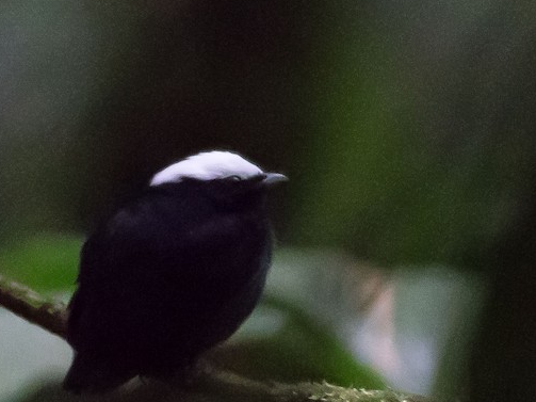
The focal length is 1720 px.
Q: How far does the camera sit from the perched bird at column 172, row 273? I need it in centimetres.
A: The perched bird at column 172, row 273 sits about 47.4 centimetres away.
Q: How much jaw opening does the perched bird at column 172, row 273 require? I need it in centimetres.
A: 4.7 centimetres, roughly.
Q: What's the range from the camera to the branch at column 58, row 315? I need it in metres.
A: Roughly 0.475 metres from the viewpoint.
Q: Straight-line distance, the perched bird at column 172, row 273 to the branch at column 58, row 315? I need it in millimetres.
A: Roughly 34 millimetres.
